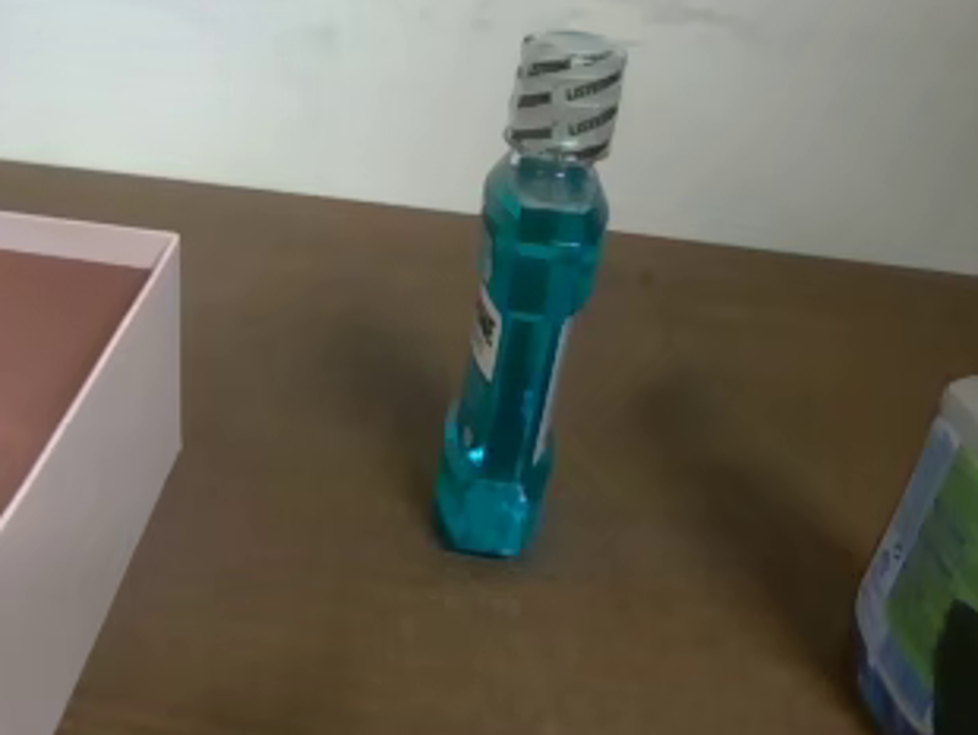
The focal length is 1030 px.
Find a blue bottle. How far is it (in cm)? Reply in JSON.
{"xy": [541, 197], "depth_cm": 29.9}
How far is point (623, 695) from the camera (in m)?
0.313
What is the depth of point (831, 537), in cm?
38.8
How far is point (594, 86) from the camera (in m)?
0.290
